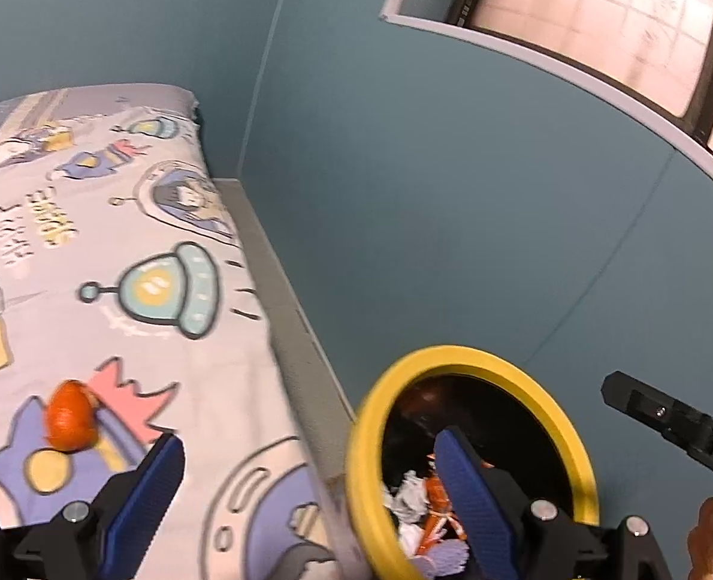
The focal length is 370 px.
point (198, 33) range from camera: 111cm
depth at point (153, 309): 34cm
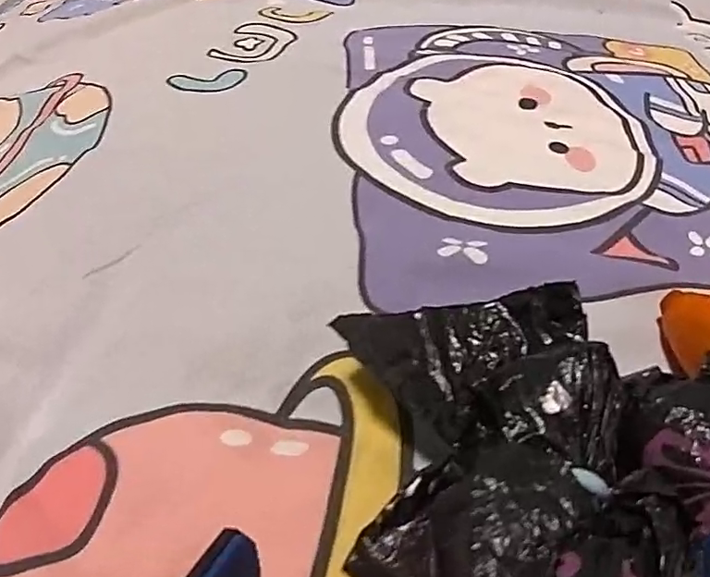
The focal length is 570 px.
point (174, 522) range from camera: 15cm
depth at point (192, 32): 38cm
